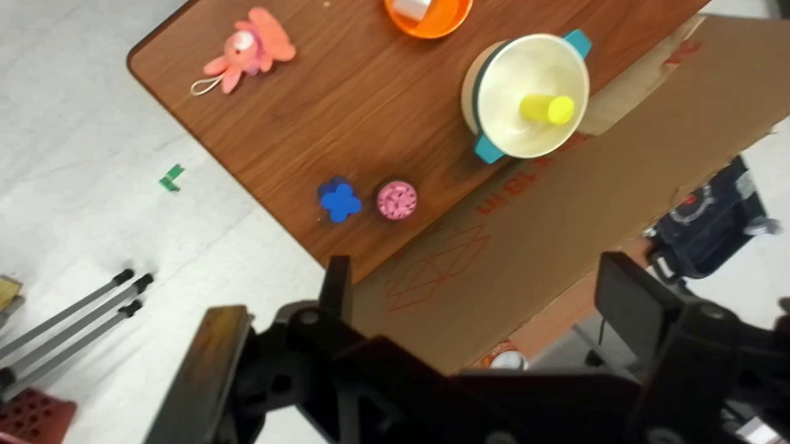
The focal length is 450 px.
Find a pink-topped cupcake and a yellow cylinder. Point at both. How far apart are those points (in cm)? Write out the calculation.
Pink-topped cupcake: at (396, 193), depth ~ 48.2 cm
Yellow cylinder: at (544, 108), depth ~ 47.8 cm
Gap in the image plane ~ 18.0 cm
Depth gap = 48.2 - 47.8 = 0.4 cm
Straight-line distance = sqrt(gap in the image plane**2 + depth gap**2) = sqrt(18.0**2 + 0.4**2) = 18.0 cm
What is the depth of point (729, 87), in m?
0.471
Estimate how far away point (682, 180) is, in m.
0.429
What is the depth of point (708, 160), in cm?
42.8
